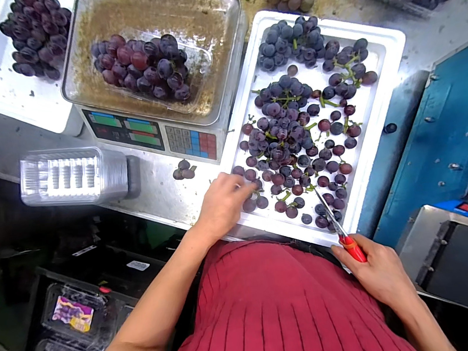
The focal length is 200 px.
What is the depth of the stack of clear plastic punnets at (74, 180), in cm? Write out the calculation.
Edge pixels: (20, 178), (128, 174)
Actual size ≈ 25.0 cm
Apparent size = √((128 - 20)² + (178 - 174)²) = 108 px
Depth = focal length × actual size / apparent size = 200 × 25.0 / 108 = 46.3 cm
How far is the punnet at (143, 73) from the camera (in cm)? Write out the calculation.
Edge pixels: (91, 45), (204, 82)
Actual size ≈ 20.2 cm
Apparent size = √((204 - 91)² + (82 - 45)²) = 119 px
Depth = focal length × actual size / apparent size = 200 × 20.2 / 119 = 33.9 cm
